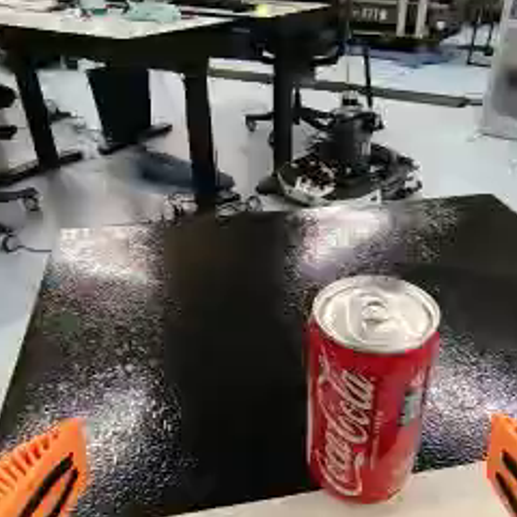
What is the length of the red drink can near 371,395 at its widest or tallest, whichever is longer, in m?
Probably 0.111 m.
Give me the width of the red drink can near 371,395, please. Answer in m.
Approximately 0.053 m.
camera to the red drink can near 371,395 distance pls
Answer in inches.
That's 8.4 in.
